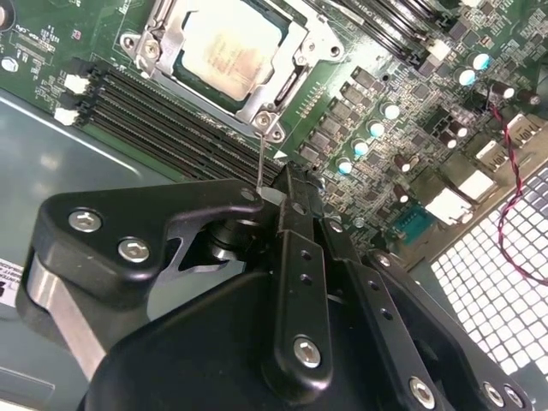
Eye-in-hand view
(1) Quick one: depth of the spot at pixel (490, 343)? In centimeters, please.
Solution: 15.3 centimeters
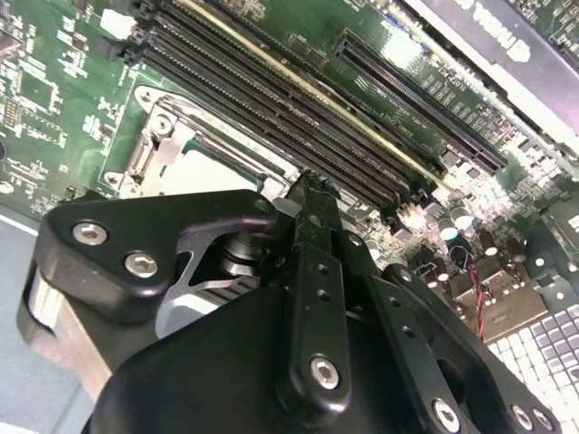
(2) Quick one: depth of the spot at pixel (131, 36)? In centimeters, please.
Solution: 13.2 centimeters
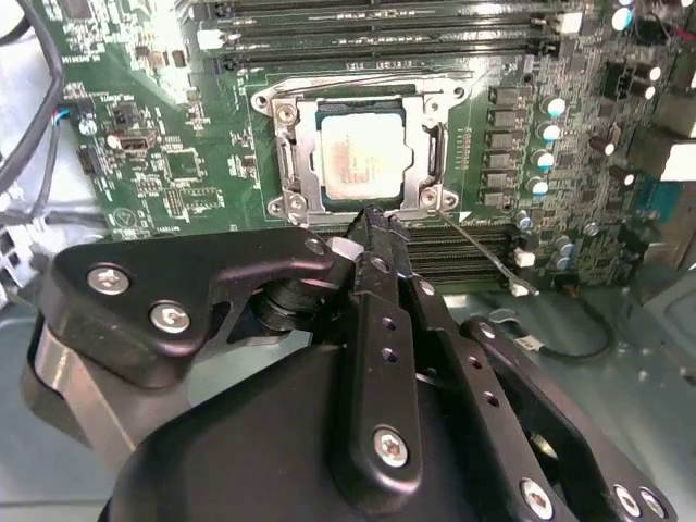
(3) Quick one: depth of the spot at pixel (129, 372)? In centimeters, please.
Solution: 6.6 centimeters
